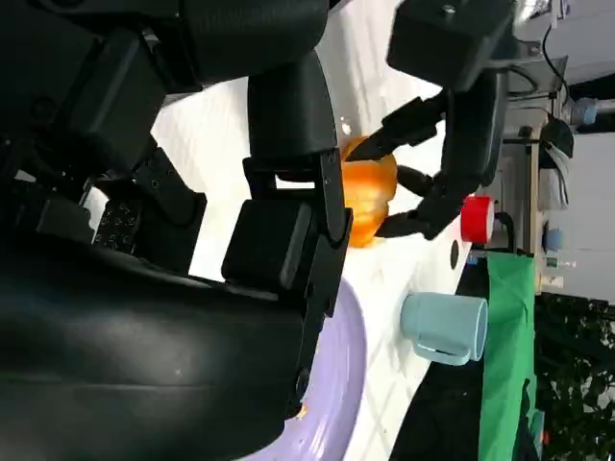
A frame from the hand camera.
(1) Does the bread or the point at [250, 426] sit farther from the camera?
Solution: the bread
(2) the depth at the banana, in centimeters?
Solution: I don't see the banana anywhere in the frame.
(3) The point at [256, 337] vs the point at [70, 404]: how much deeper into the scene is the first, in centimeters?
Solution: 2.1 cm
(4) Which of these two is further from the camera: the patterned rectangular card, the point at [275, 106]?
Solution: This photo doesn't show any patterned rectangular card.
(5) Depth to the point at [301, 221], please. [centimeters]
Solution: 8.7 cm
